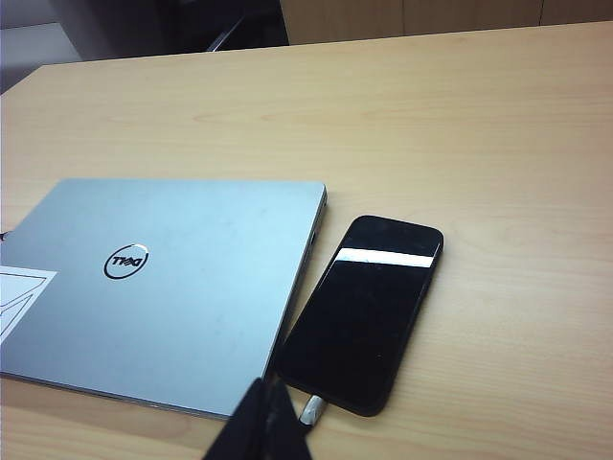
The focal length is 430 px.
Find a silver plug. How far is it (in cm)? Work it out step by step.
Pixel: (313, 409)
Edges: (304, 425), (319, 398)
Apparent span = √((319 - 304)² + (425 - 398)²) = 31 px
Physical span ≈ 1.9 cm
Depth = focal length · physical span / apparent span = 430 · 1.9 / 31 = 26.4 cm
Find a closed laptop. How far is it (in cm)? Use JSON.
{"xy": [162, 287], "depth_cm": 36.2}
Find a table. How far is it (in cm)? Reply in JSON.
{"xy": [499, 144], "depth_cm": 44.4}
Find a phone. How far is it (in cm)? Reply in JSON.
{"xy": [362, 311], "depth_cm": 31.9}
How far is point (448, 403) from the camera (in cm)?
27.4
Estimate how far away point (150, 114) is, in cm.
64.0
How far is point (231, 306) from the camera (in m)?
0.34
